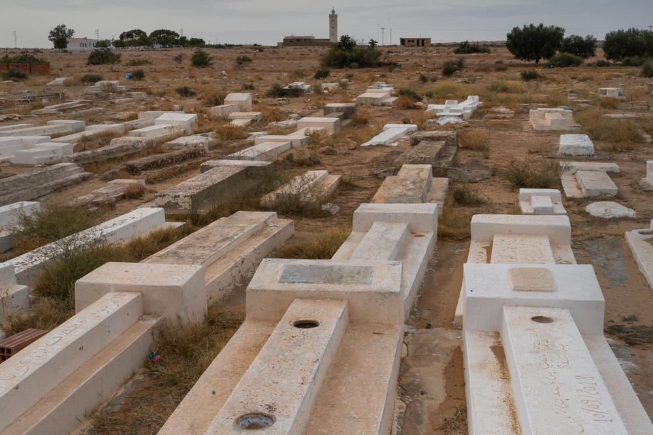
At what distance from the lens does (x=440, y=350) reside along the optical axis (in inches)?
179

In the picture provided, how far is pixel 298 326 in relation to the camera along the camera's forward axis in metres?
3.98

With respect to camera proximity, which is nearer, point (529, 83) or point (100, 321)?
point (100, 321)

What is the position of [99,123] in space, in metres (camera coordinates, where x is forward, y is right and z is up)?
(18.34, -6.81, 2.83)

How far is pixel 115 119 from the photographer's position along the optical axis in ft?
62.3

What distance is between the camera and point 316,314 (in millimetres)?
4035

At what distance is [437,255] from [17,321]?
13.9 ft

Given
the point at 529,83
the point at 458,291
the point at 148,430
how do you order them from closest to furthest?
1. the point at 148,430
2. the point at 458,291
3. the point at 529,83

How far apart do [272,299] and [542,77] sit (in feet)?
99.8

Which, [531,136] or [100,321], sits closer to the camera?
[100,321]

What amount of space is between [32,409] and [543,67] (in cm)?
4200

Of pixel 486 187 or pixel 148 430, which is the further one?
pixel 486 187

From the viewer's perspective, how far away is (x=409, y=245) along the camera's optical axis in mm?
6543

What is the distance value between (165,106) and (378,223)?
54.2 ft

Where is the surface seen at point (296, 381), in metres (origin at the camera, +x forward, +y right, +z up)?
(3.20, -0.16, -0.86)

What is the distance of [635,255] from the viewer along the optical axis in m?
6.51

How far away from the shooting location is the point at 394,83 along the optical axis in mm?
30750

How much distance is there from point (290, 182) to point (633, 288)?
5.31m

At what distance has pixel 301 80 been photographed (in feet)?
111

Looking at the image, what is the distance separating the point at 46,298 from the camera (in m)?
5.33

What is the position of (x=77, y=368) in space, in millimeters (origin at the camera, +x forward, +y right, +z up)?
(3922, -1598, -969)

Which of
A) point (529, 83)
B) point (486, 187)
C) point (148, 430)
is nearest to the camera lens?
point (148, 430)

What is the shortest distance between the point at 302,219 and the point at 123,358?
15.6 ft
